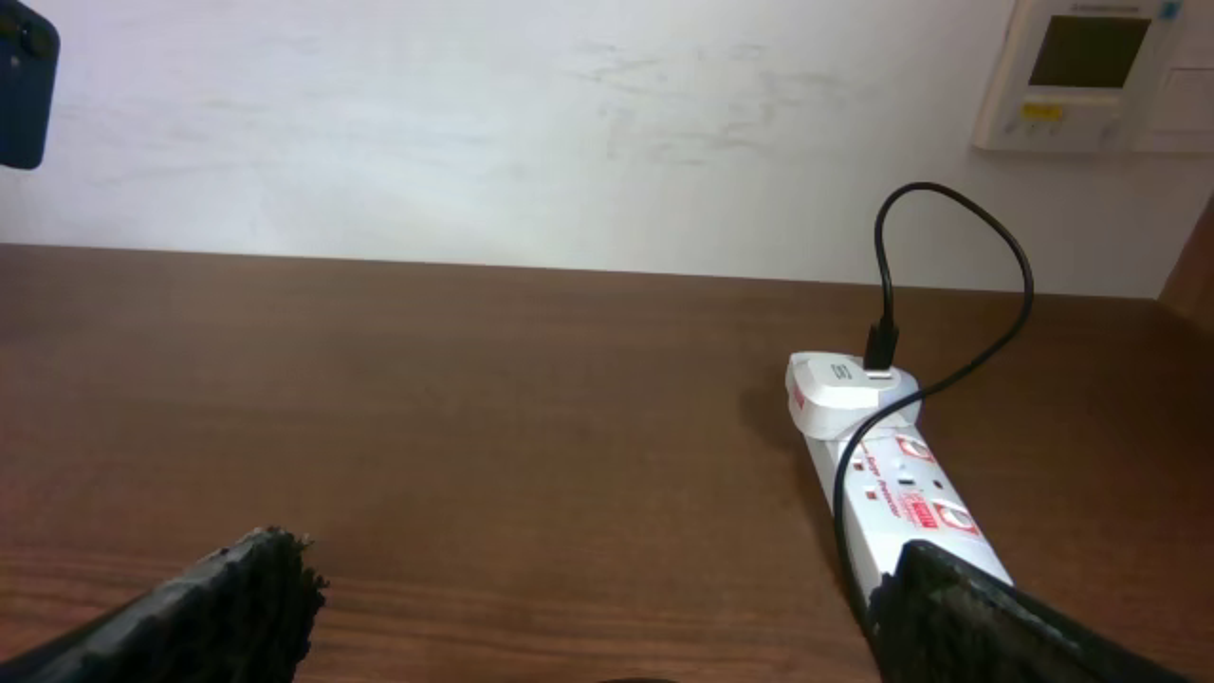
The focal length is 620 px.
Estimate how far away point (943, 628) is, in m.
0.08
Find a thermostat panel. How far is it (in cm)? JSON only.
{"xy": [1089, 76], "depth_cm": 50.9}
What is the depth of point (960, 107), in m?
0.54
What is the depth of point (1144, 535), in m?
0.33
